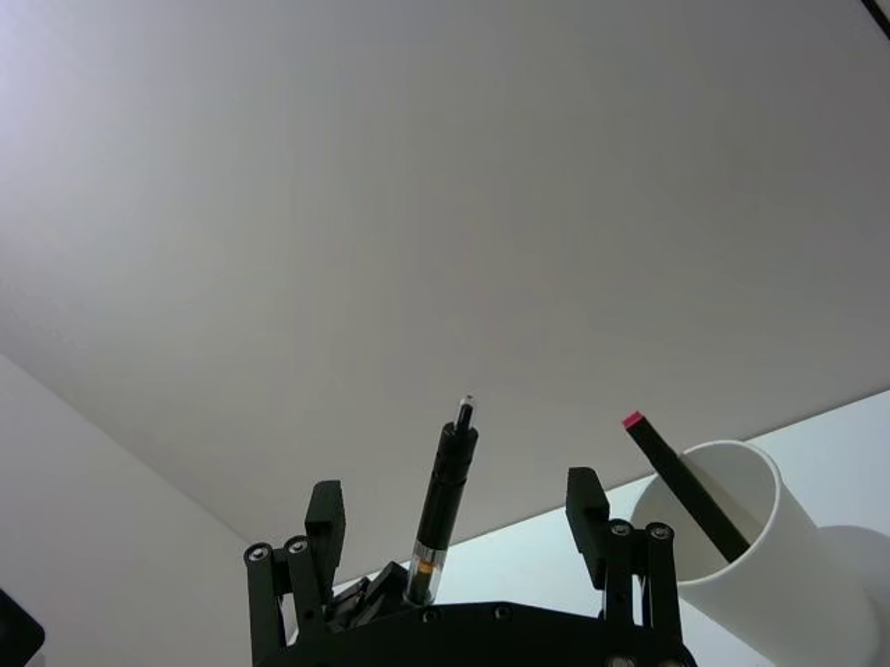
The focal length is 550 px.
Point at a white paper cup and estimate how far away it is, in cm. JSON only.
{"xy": [783, 598], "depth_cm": 25.1}
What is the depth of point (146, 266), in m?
0.58
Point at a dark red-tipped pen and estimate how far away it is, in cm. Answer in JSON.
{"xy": [684, 485], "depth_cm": 30.9}
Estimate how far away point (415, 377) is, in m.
0.54
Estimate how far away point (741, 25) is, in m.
0.29
